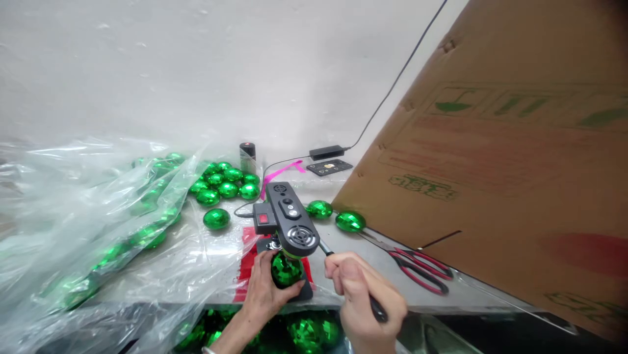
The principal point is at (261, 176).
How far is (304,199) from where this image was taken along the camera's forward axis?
56.9 cm

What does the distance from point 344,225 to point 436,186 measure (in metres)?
0.230

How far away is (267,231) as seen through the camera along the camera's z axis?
0.233m

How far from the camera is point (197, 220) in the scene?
18.86 inches

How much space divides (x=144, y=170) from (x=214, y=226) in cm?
29.6

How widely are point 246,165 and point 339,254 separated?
1.665 feet

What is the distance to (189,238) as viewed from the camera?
427 millimetres

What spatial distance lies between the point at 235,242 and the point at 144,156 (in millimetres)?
516

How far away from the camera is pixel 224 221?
17.02 inches

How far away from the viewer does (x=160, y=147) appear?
2.113 feet

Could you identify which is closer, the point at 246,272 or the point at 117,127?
the point at 246,272

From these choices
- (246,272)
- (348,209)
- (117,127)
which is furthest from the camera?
(117,127)

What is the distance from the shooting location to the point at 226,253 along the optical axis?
38.7 cm

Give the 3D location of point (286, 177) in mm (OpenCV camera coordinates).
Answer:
(81, 3, 497)

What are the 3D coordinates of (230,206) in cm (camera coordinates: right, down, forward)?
(-10.6, 13.6, 53.1)

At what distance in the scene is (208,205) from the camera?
0.511 meters

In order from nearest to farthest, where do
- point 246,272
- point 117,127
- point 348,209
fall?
point 246,272, point 348,209, point 117,127

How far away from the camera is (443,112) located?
0.808 feet

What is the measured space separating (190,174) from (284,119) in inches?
18.49

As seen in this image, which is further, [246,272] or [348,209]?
[348,209]

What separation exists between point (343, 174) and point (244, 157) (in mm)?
358

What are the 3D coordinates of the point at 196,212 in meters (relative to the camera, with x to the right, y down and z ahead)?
(-0.219, 0.156, 0.512)
